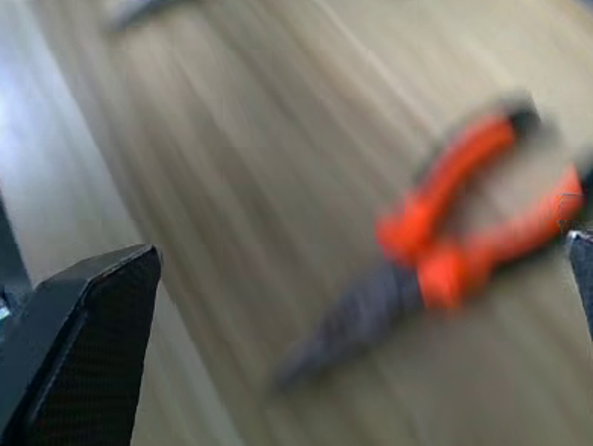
From the look of it, the point at column 18, row 37 is 335 mm from the camera.
distance from the point at column 451, row 387 to the point at column 18, row 37 is roughly 294 mm
The point at column 237, row 87 and the point at column 251, row 81 sit about 7 mm from each other.
Looking through the camera, the point at column 251, row 81 is about 287 mm away.
Along the camera's viewing axis, the point at column 451, row 387 is 202 mm out.
